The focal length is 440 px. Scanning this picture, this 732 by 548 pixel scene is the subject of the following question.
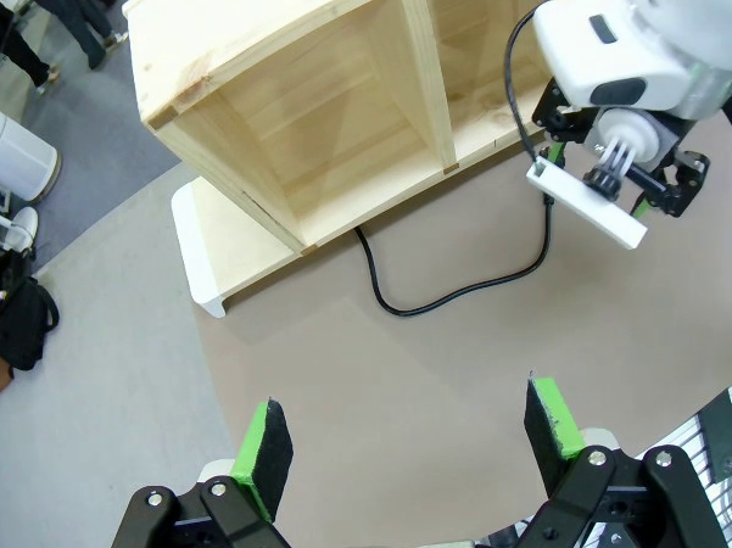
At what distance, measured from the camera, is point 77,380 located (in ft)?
4.982

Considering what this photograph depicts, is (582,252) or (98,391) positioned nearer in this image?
(582,252)

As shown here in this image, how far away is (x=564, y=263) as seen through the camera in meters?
0.493

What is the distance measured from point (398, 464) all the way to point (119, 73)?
2391mm

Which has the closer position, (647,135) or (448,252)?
(647,135)

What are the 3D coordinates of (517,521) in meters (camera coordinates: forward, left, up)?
(0.425, -0.171, -0.280)

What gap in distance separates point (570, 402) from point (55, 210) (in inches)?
88.68

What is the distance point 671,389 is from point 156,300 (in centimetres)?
156.3

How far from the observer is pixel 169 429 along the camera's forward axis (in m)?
1.359

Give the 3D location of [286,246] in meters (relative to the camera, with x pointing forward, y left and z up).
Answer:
(0.537, 0.097, 0.034)

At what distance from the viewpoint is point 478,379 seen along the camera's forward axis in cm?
48.3

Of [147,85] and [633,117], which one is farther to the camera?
[147,85]

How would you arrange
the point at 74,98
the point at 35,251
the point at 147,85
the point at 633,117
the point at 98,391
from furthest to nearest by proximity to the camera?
1. the point at 74,98
2. the point at 35,251
3. the point at 98,391
4. the point at 147,85
5. the point at 633,117

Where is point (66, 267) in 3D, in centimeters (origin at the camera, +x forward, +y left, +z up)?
(169.5, 136.8, 3.1)

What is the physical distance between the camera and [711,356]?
1.339 ft

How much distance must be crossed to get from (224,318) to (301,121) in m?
0.289

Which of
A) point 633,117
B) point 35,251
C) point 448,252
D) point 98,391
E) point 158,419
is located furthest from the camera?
point 35,251

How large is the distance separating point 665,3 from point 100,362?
186.9 cm

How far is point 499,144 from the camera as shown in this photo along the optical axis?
1.630ft

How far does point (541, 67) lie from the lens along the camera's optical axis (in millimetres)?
489

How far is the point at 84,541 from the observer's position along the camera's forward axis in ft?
4.349

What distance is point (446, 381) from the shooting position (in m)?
0.492

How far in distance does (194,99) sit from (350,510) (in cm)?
46.2
